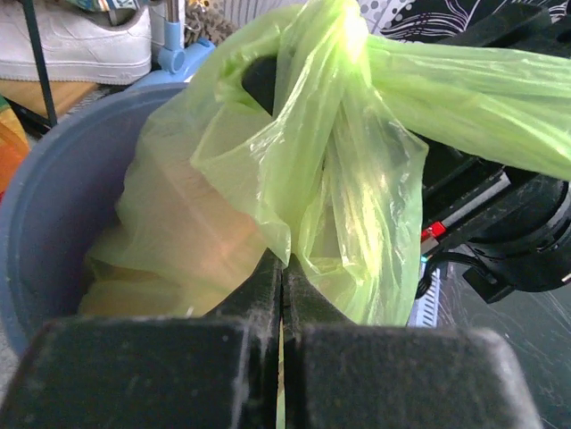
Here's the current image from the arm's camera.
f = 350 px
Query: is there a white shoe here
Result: Yes.
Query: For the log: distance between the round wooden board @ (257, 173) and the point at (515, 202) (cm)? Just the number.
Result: Round wooden board not visible.
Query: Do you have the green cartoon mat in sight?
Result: No.
